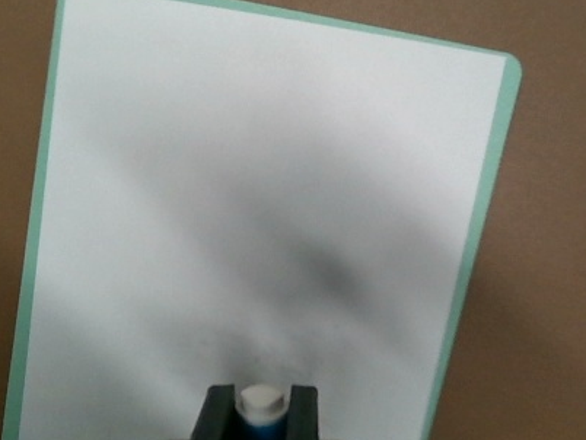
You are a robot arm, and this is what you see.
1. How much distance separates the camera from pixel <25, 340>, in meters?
About 0.299 m.
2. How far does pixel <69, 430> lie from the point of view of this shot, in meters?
About 0.304 m.
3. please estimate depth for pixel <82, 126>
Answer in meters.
About 0.280 m.
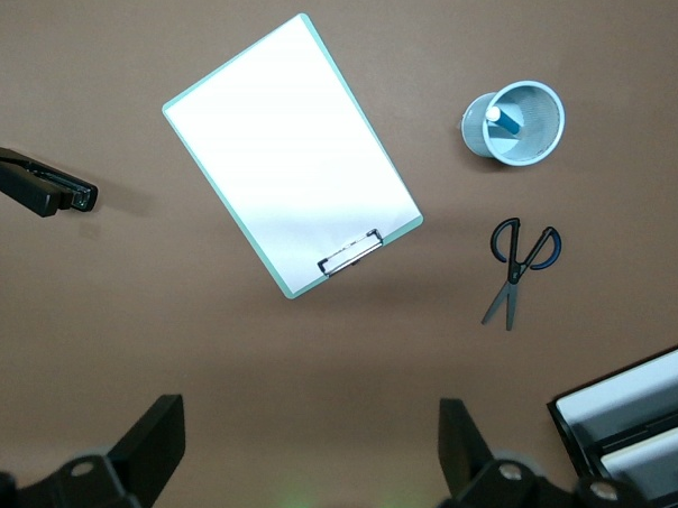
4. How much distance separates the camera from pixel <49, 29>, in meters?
About 0.545 m.
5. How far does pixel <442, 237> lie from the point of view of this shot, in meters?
About 0.598 m.
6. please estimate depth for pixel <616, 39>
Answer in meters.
About 0.535 m.
